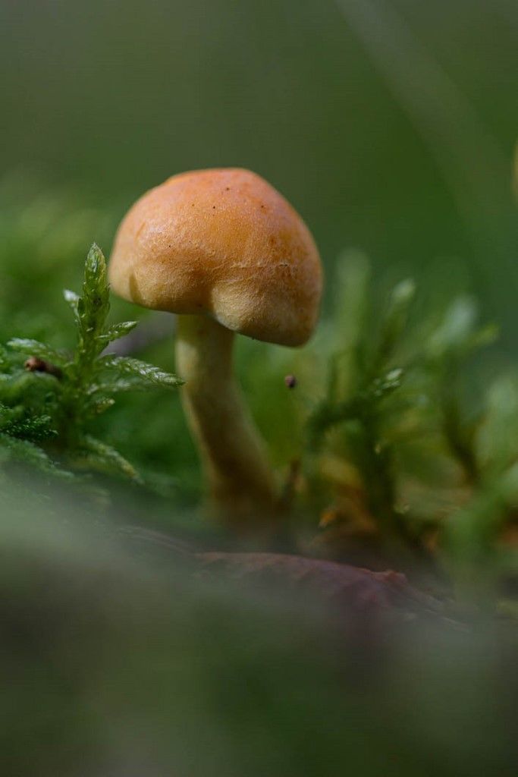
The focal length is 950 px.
Prompt: How far off is the pale mushroom stem at <221, 421> from whoever took this picture?
Response: About 101 millimeters.

Prompt: How far off is the mushroom at <215, 299> from whoever took this picture?
Response: About 87 millimeters.

Prompt: How far off is the surface at <177, 259> from whoever took this picture?
Response: About 85 millimeters.

Prompt: How far off is the surface at <290, 243> from whoever took this picture?
Response: About 89 millimeters.

